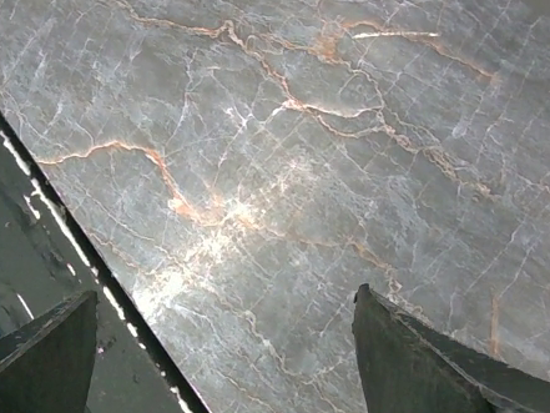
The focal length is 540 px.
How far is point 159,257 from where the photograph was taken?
0.235 m

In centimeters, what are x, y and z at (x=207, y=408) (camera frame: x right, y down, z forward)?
(-2.8, 8.5, 22.0)

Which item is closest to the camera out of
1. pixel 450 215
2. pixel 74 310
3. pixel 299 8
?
pixel 74 310

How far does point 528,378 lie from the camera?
0.089 metres

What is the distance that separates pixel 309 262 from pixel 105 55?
0.140 m

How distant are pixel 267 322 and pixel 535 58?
14.6cm

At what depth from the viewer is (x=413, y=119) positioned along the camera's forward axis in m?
0.224

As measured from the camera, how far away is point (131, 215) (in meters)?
0.241

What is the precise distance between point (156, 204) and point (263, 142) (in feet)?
0.181

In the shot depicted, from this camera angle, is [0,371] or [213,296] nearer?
[0,371]

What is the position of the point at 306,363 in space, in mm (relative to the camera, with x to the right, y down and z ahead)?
(12, 63, 215)

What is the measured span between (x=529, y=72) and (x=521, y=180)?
0.137 feet

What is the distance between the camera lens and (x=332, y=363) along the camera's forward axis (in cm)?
21.3

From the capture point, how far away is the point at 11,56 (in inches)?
10.59

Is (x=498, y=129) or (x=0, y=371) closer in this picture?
(x=0, y=371)

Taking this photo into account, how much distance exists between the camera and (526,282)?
0.673ft

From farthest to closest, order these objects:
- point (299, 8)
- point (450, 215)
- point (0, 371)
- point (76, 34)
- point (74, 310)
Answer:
point (76, 34), point (299, 8), point (450, 215), point (74, 310), point (0, 371)

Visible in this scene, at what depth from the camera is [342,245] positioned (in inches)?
8.68

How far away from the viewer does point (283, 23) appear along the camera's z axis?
0.242 m

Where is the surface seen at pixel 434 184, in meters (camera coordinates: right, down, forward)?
(0.062, -0.008, 0.218)

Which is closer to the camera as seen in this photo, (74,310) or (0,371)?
(0,371)

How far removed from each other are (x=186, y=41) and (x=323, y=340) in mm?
146

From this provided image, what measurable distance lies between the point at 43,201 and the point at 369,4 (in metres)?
0.172
